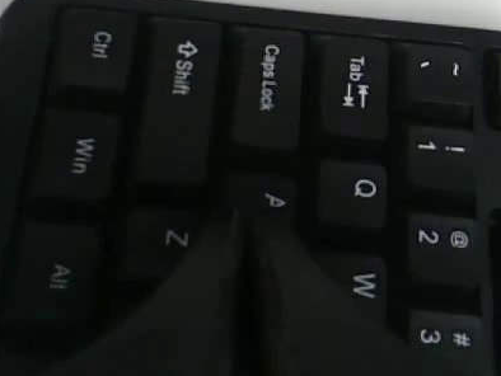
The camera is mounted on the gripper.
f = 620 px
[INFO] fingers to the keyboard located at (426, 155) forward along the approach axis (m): 0.021
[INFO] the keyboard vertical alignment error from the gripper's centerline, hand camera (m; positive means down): -0.018
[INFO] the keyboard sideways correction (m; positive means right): 0.039
